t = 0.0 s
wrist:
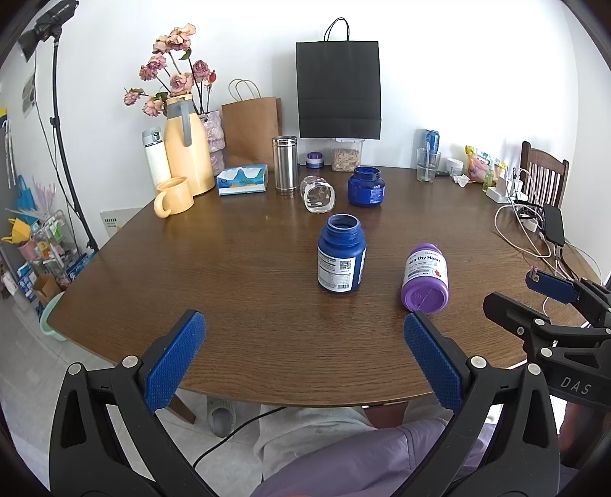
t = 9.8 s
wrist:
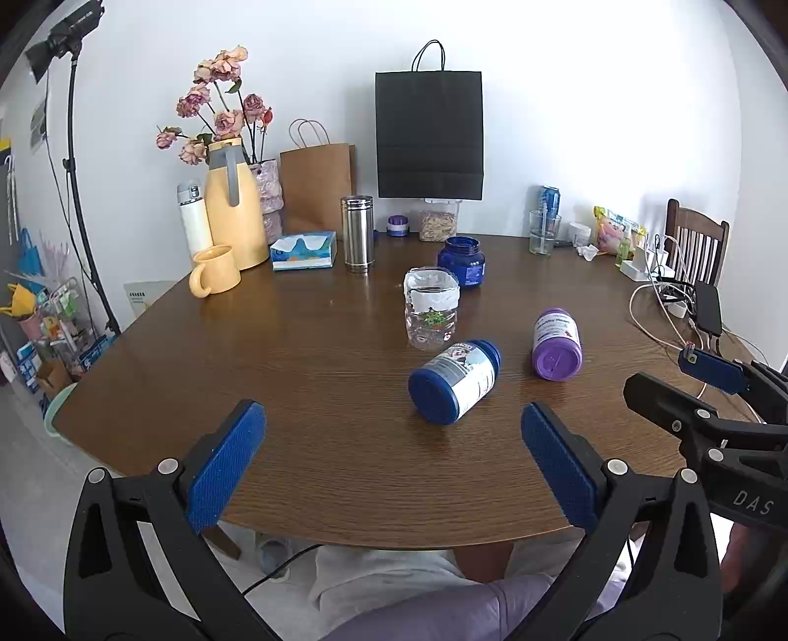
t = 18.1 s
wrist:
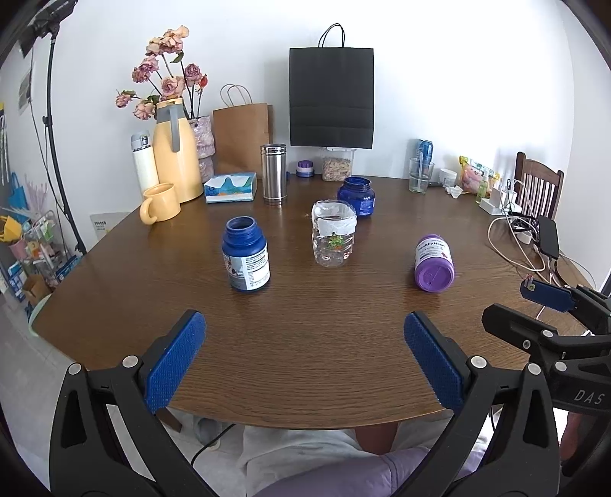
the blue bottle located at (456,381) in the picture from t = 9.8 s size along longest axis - 0.10 metres.
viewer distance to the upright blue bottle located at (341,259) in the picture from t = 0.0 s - 0.28 metres.
